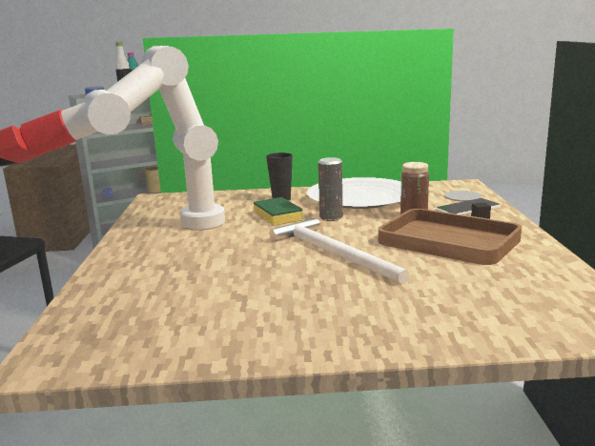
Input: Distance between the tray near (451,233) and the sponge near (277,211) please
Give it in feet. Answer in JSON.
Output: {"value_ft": 1.2}
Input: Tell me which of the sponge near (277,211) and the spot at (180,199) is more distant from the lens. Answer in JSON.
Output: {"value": "spot at (180,199)"}
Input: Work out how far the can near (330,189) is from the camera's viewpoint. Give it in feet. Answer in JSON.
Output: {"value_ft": 4.4}
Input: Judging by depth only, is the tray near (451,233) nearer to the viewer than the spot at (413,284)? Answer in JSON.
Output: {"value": false}
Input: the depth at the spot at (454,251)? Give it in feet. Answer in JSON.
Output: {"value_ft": 3.6}
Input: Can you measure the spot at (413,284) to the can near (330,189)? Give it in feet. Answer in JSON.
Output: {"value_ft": 1.3}
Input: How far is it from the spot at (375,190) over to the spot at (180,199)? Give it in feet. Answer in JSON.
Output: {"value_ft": 1.6}
